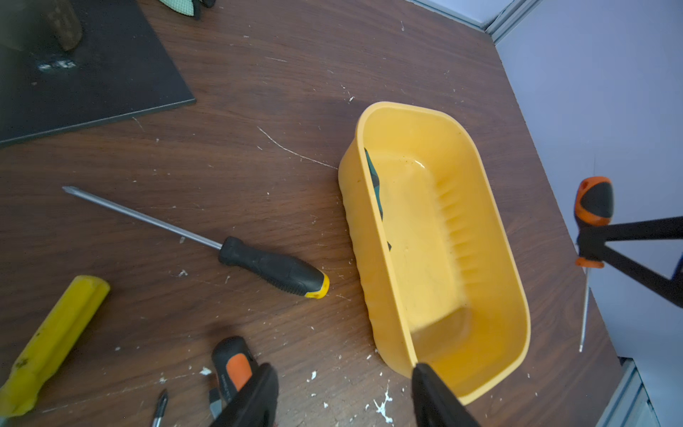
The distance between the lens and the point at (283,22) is 278 mm.
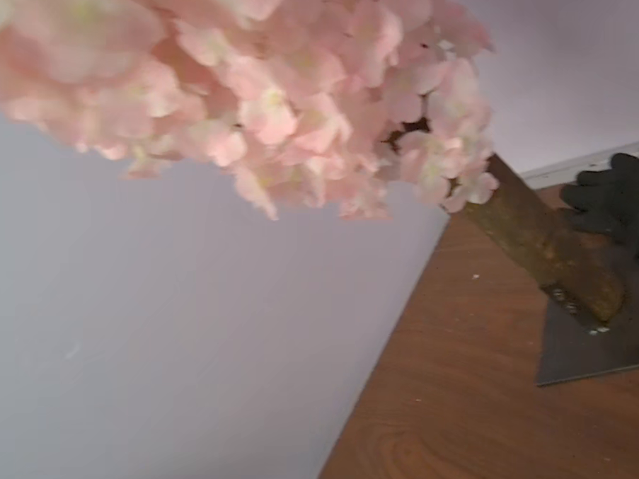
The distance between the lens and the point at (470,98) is 264 mm.
